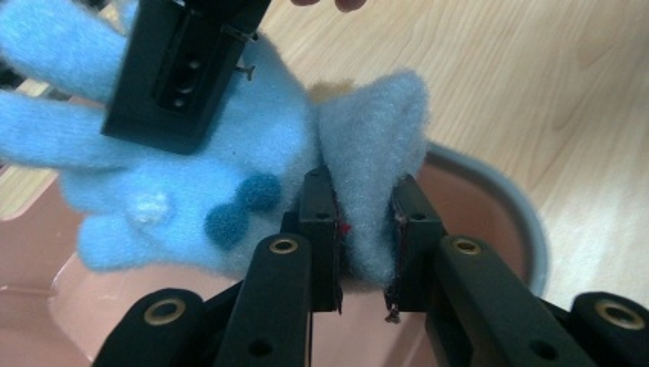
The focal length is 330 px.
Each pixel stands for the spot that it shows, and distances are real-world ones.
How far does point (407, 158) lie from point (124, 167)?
0.277 ft

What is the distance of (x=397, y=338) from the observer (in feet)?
0.61

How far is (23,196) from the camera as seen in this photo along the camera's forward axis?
0.29 m

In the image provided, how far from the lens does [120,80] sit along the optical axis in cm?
7.7

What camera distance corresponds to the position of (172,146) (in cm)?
9.3

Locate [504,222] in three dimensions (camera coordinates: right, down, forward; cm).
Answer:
(7.6, 1.6, 13.9)

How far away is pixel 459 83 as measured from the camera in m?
0.26

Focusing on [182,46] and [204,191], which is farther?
[204,191]

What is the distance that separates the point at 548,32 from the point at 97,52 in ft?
1.02

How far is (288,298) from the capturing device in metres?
0.06

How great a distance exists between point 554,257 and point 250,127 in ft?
0.62

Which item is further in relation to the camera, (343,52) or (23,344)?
(343,52)

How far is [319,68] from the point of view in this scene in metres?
0.29

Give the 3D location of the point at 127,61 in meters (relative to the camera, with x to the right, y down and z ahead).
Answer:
(-0.045, -0.028, 0.076)

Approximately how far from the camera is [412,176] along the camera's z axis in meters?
0.10

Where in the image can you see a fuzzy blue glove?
(230, 176)

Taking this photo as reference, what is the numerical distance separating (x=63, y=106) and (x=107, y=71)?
0.02 metres

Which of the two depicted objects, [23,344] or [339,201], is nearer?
[339,201]
